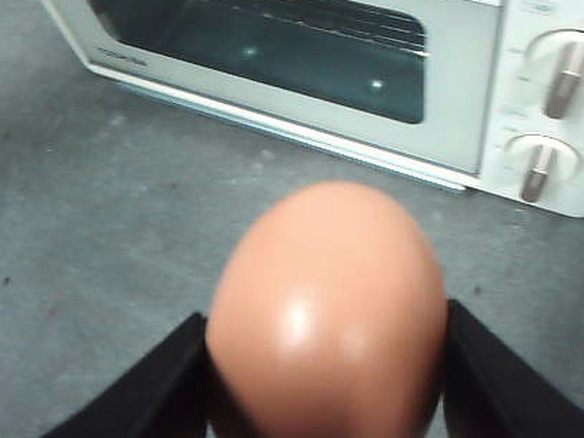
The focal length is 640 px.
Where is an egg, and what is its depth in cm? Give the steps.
Pixel: (327, 328)
Opposite edges: (206, 335), (440, 361)
Size in pixels = sqrt((440 - 206)^2 + (361 - 335)^2) = 235 px
Actual size: about 3.9 cm
Distance from the camera = focal length * actual size / size in pixels = 640 * 3.9 / 235 = 10.6 cm
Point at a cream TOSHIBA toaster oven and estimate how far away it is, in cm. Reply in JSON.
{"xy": [444, 10], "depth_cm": 28.1}
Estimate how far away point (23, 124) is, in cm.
49.8
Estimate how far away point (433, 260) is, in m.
0.115
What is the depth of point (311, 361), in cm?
9.6
